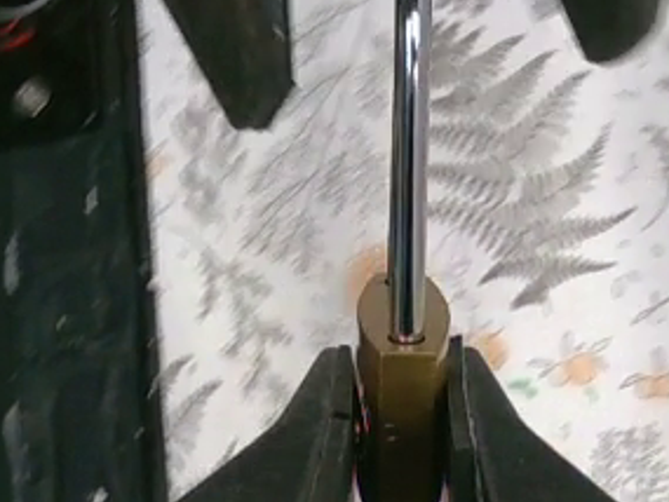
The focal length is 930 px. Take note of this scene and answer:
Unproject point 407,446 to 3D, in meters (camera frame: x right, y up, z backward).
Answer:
(0.009, -0.025, -0.117)

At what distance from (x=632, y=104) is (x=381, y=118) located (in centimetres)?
12.1

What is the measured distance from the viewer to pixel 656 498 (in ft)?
1.249

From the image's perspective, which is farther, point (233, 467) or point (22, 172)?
point (22, 172)

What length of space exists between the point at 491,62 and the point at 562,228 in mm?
92

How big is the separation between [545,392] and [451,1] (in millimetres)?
201

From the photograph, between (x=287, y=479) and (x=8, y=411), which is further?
(x=8, y=411)

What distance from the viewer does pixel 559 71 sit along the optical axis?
1.439ft

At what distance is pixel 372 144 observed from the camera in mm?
454

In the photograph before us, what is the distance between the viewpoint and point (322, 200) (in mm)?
453

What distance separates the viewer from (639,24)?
5.49 inches

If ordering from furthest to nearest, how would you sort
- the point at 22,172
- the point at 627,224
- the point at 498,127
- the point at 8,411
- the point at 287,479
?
the point at 22,172 → the point at 8,411 → the point at 498,127 → the point at 627,224 → the point at 287,479

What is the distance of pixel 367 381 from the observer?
12.0cm

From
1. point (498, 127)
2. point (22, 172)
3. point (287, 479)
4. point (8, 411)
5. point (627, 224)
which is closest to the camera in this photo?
point (287, 479)

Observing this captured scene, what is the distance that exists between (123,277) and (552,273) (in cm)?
21.3

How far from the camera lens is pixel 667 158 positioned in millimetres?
415

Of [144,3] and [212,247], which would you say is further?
[144,3]

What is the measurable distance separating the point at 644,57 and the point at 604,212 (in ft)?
0.261

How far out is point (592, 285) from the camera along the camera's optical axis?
1.343 feet

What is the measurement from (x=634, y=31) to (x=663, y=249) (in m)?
0.286

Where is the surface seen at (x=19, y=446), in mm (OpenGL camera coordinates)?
(-152, -95, -462)

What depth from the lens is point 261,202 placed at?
0.461 m

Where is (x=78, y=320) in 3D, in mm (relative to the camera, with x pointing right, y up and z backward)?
(-127, -35, -473)
